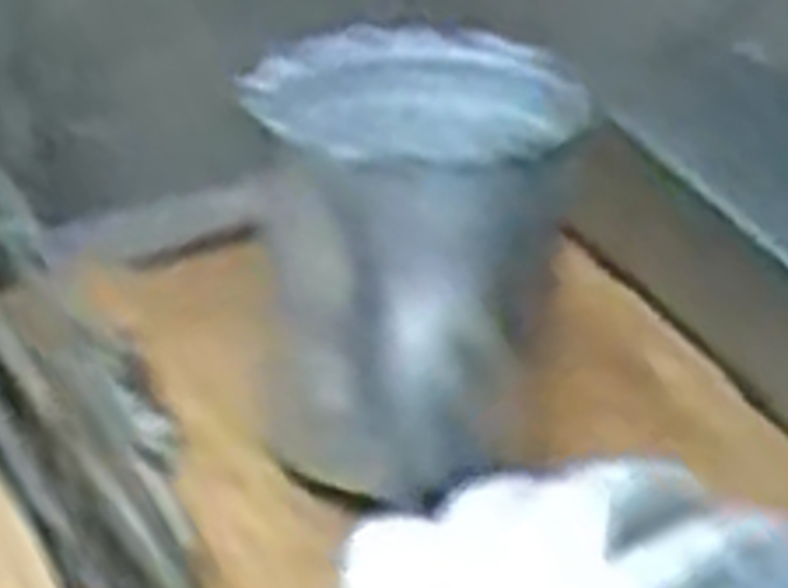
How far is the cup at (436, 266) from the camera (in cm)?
62.8
